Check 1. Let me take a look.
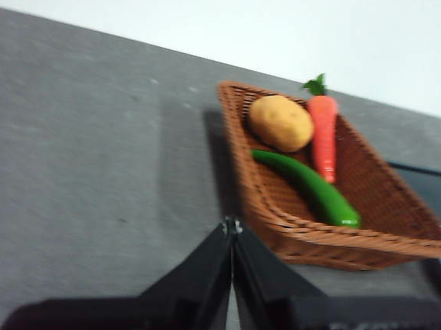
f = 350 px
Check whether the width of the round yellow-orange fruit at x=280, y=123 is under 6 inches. Yes
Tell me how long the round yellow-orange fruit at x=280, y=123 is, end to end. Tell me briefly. Estimated 3.6 inches.
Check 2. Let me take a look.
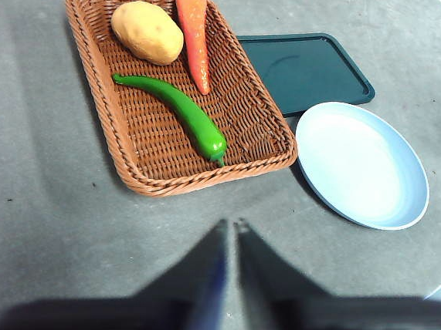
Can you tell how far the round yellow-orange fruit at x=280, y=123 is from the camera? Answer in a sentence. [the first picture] The depth is 17.0 inches.
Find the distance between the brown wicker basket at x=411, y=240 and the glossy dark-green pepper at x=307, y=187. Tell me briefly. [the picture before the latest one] ~4.4 inches
